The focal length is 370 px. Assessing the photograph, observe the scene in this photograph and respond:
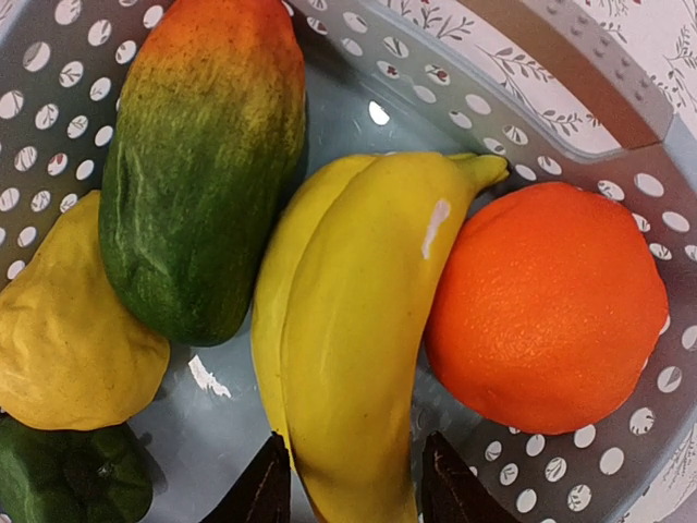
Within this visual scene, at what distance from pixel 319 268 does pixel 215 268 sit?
1.47 inches

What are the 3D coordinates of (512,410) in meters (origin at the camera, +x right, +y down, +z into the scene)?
(0.041, 0.038, 0.082)

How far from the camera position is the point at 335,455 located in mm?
74

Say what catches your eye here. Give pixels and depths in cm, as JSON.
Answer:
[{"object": "lemon", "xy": [65, 328], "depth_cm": 8.3}, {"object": "yellow banana", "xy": [359, 328], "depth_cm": 7.3}, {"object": "green pepper", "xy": [65, 474], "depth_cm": 9.7}]

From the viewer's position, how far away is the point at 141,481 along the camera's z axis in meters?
0.127

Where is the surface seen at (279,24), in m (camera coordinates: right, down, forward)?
(-0.021, -0.069, 0.093)

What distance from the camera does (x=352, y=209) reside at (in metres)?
0.078

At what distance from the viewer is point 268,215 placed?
108mm

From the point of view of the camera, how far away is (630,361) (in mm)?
70

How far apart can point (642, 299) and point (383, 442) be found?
0.069 meters

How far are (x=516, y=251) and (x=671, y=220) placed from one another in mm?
55

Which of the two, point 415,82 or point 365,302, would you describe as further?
point 415,82

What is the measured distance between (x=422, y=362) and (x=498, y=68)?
0.111 m

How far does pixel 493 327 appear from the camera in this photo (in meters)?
0.077

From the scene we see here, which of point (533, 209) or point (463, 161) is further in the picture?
point (463, 161)

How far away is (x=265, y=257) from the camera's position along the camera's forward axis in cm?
10.9

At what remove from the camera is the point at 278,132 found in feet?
0.321

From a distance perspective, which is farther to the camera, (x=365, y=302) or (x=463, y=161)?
(x=463, y=161)
